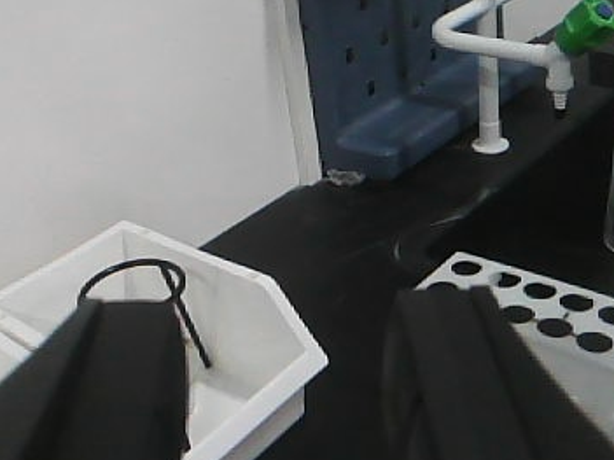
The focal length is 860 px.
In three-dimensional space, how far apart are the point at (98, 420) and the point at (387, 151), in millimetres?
They're about 912mm apart.
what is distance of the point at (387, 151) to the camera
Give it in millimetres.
Around 999mm.
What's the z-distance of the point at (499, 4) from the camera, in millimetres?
Maybe 988mm.
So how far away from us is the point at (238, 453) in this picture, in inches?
Maybe 25.6in.
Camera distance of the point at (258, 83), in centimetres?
It's roughly 96.2cm from the lens.
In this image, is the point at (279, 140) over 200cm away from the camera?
no
